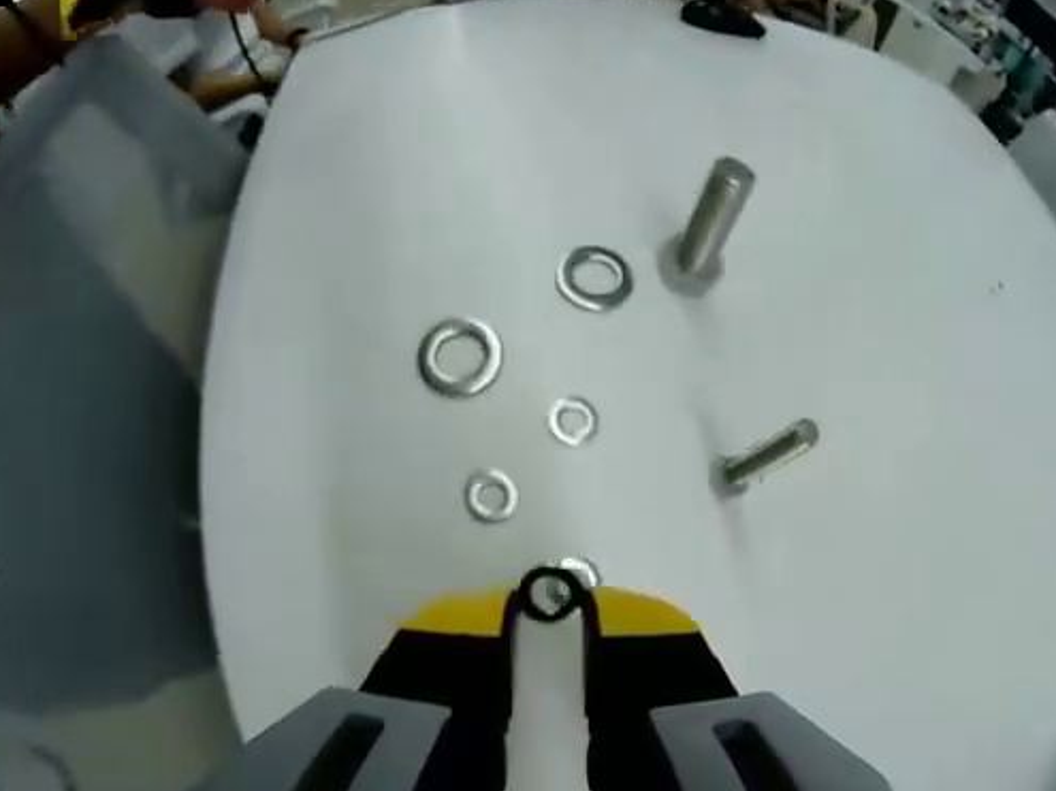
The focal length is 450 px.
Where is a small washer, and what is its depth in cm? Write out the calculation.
Position in the image: (589, 254)
Endpoints: (557, 278), (630, 278)
Apparent size = 630 - 557 = 73 px
Actual size: about 3.4 cm
Depth = focal length * actual size / apparent size = 450 * 3.4 / 73 = 21.0 cm
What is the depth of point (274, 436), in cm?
17.2
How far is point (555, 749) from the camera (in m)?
0.129
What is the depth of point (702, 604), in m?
0.151
